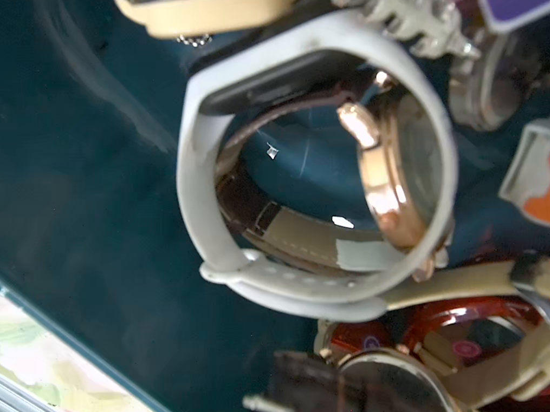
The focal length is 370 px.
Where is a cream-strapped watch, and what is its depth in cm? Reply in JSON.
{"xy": [289, 289], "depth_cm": 9.0}
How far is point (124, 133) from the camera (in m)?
0.132
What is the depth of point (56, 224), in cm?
10.6
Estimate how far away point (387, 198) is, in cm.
8.0
